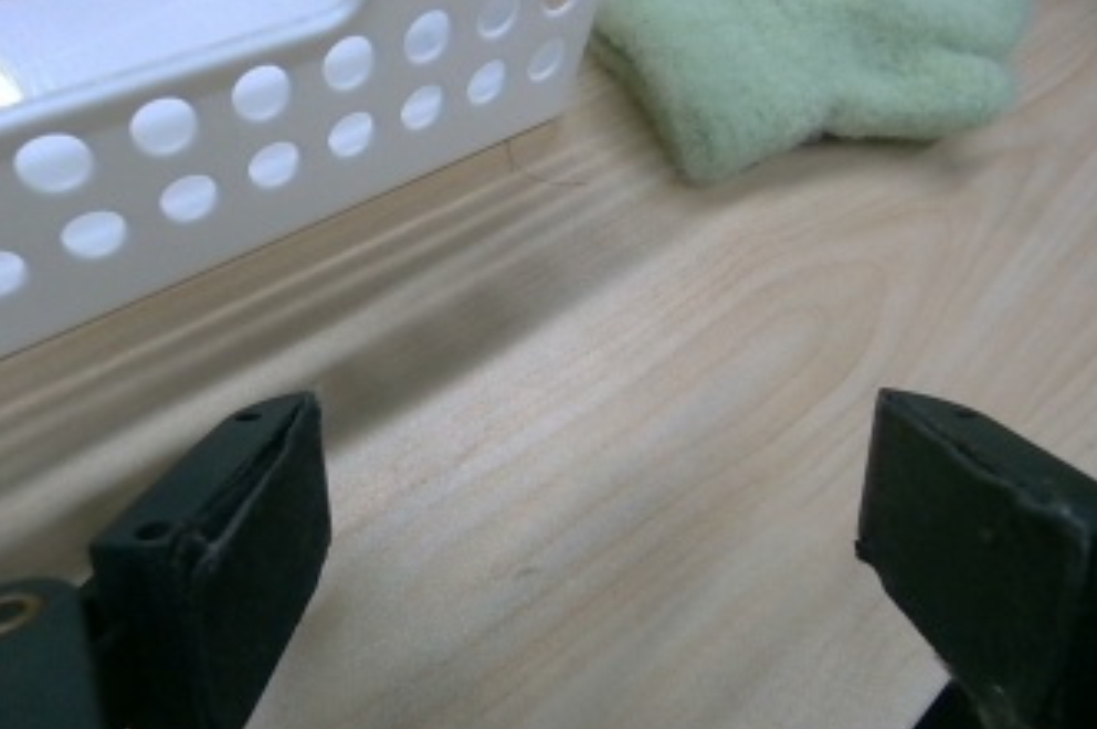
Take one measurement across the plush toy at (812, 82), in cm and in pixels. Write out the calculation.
Physical span ≈ 10.2 cm
Edge pixels: (624, 82), (1012, 82)
Span in pixels = 1012 − 624 = 388 px
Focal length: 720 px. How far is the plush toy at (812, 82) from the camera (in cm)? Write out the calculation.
Depth = focal length × physical span ÷ span in pixels = 720 × 10.2 ÷ 388 = 18.9 cm
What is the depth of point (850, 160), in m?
0.18
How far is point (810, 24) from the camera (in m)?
0.20
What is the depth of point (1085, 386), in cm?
15.9
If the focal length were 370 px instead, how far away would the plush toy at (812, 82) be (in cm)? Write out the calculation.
Depth = focal length × physical span ÷ span in pixels = 370 × 10.2 ÷ 388 = 9.7 cm
